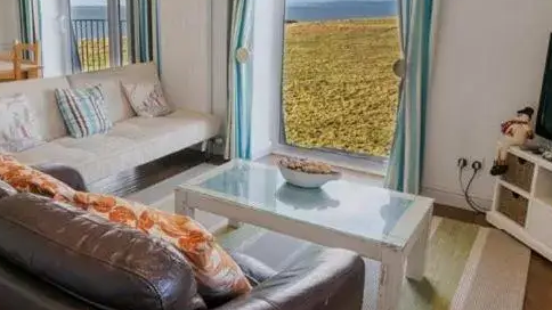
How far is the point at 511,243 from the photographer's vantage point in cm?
315

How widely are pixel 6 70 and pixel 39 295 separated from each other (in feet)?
11.4

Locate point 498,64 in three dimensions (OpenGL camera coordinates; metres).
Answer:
(1.36, 0.59, -3.31)

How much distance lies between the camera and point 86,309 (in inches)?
40.7

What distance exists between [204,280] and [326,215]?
3.91 feet

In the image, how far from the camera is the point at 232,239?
2863 millimetres

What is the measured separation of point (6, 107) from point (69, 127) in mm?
488

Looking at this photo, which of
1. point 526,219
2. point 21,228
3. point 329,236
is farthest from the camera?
point 526,219

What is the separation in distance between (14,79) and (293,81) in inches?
97.3

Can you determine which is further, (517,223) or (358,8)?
(358,8)

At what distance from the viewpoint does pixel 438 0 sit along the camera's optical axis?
130 inches

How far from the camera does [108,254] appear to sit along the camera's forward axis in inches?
41.5

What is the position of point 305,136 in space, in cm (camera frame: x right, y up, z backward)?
(23, 19, -460)

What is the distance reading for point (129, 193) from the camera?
3.51 meters

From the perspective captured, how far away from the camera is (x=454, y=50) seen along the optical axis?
3.40 m

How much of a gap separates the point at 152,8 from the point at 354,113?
2.03 metres

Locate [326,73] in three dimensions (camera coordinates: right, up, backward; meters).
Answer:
(0.42, 0.74, -4.43)

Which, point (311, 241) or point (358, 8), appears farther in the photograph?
point (358, 8)

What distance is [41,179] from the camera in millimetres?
1553

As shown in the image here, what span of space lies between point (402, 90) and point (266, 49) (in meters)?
1.28

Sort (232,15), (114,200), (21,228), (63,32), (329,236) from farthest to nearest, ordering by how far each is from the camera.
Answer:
1. (63,32)
2. (232,15)
3. (329,236)
4. (114,200)
5. (21,228)

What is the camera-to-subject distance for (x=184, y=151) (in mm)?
4528

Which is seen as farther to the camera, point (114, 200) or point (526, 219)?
point (526, 219)
